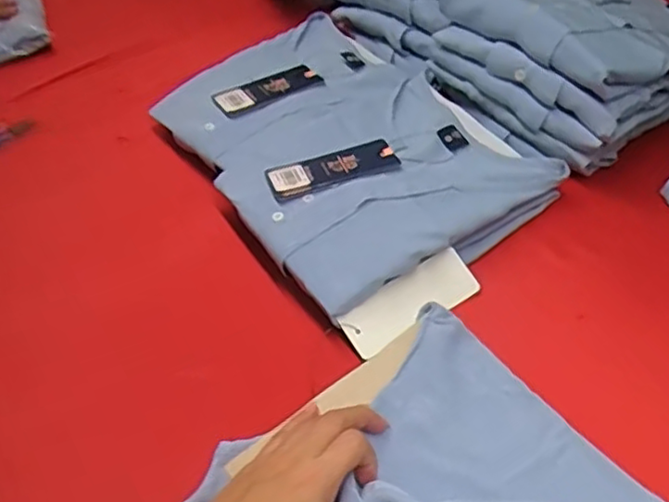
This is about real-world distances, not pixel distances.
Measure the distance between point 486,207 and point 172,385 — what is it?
38.0cm

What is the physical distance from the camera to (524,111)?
64.8 cm

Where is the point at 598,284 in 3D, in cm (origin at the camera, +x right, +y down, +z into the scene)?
(21.8, 2.8, 55.8)

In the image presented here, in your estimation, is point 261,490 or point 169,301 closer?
point 261,490

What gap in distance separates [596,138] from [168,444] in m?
0.522

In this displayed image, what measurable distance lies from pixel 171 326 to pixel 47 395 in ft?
0.453

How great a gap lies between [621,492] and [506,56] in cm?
39.1

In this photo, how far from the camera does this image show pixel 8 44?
0.920 metres

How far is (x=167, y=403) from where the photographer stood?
71.9cm

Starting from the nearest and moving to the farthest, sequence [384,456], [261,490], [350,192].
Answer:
[261,490]
[384,456]
[350,192]

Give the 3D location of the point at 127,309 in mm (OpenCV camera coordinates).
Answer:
(-216, 61, 700)

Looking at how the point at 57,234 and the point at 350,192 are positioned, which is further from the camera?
the point at 57,234

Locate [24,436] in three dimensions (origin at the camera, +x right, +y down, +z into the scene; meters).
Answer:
(-0.306, 0.184, 0.665)

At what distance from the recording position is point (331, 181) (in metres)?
0.620

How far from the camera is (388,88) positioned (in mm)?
732

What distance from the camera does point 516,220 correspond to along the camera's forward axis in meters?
0.611

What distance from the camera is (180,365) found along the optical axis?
72.2 cm

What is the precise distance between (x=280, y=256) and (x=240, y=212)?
0.226 feet

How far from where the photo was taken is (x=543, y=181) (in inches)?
24.42

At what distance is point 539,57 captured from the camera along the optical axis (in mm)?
605

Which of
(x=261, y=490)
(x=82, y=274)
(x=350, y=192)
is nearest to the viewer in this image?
(x=261, y=490)

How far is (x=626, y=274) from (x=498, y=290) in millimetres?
107

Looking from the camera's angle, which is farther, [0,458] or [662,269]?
[0,458]
